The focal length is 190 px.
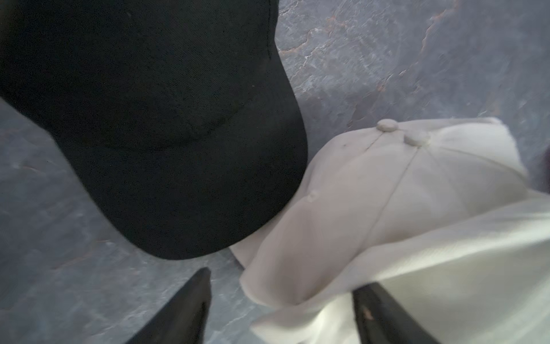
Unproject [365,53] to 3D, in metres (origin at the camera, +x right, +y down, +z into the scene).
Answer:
(0.109, -0.135, 0.239)

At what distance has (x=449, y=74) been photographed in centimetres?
26.3

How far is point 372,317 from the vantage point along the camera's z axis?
0.08m

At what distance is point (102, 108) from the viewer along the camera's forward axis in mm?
110

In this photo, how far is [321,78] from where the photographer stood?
0.722 ft

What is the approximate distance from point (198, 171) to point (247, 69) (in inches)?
3.11

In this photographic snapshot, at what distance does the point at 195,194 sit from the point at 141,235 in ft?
0.15

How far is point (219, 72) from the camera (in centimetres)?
12.1

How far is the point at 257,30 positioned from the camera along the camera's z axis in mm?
128

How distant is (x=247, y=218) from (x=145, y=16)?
0.396ft

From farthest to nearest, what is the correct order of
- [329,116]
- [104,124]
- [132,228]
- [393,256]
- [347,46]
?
1. [347,46]
2. [329,116]
3. [132,228]
4. [104,124]
5. [393,256]

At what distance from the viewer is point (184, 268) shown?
0.528 ft

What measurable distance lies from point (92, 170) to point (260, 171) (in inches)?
4.70

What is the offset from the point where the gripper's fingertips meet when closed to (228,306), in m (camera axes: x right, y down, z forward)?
(-0.041, 0.057, 0.067)

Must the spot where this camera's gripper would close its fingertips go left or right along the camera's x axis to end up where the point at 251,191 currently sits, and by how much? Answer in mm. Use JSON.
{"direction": "left", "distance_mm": 20}

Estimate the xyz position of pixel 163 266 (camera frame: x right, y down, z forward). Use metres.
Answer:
(-0.094, 0.075, 0.158)

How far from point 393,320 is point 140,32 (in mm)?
146

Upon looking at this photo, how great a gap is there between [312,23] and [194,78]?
0.616 ft

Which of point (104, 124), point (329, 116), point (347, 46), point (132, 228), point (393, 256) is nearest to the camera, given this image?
point (393, 256)

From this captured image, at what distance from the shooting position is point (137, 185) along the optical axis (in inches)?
5.57

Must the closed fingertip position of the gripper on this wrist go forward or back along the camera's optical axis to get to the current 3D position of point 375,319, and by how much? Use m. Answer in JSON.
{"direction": "back", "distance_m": 0.022}

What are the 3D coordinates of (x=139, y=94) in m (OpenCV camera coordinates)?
(-0.076, -0.038, 0.106)

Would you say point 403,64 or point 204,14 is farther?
point 403,64

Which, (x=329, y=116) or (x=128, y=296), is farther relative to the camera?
(x=329, y=116)

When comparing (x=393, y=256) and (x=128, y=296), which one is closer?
(x=393, y=256)

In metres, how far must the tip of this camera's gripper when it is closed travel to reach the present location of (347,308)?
0.04

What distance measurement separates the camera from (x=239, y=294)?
16.5 centimetres
